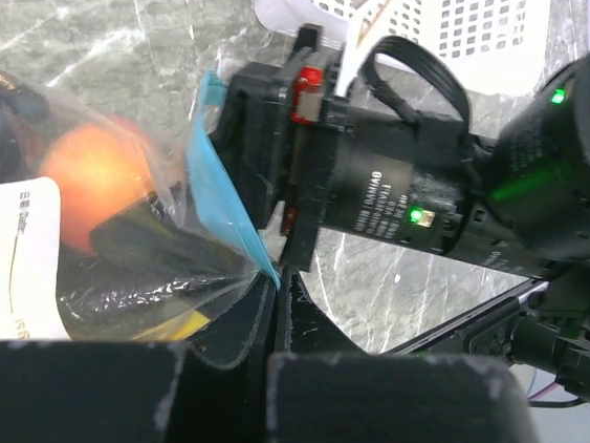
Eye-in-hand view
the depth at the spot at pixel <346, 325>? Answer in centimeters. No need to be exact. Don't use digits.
Thirty-nine centimetres
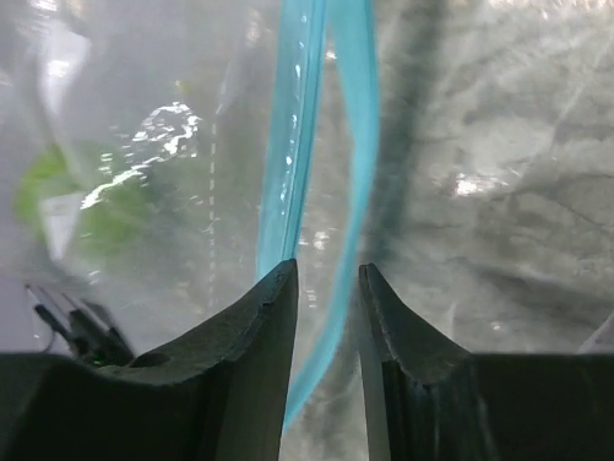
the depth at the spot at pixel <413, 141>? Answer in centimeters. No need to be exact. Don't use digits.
Sixteen centimetres
